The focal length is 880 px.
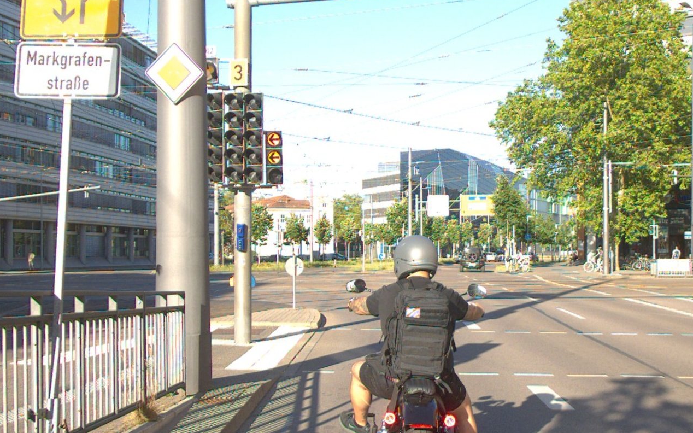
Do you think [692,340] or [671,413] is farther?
[692,340]

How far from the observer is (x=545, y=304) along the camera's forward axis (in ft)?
80.5

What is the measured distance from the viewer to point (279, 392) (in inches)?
369

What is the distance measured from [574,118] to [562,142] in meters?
1.75

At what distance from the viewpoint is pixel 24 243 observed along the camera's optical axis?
8200 centimetres

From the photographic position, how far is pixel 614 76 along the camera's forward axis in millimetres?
60809

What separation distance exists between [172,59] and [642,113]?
5528cm

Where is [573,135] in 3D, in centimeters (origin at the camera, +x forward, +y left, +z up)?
(6199, -1610, 547)

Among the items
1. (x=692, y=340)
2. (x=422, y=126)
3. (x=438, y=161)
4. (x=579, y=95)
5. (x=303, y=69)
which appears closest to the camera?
(x=692, y=340)

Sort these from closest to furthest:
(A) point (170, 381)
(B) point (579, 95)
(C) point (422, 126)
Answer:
(A) point (170, 381) → (C) point (422, 126) → (B) point (579, 95)

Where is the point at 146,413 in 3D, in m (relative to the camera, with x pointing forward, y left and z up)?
(6.96, 1.56, -1.47)

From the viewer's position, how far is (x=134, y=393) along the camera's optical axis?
6.72 metres

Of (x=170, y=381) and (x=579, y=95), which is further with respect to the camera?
(x=579, y=95)

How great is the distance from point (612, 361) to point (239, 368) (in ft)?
17.2

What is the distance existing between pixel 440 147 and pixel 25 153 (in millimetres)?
54888

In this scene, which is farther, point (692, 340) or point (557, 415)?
point (692, 340)

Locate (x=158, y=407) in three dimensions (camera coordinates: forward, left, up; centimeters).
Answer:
(703, 148, -144)

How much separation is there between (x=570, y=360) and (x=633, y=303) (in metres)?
13.7

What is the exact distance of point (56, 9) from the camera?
5.46 metres

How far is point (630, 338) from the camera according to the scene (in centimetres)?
1561

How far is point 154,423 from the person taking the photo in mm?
6811

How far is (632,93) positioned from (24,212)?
5257cm

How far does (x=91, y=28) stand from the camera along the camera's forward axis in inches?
212
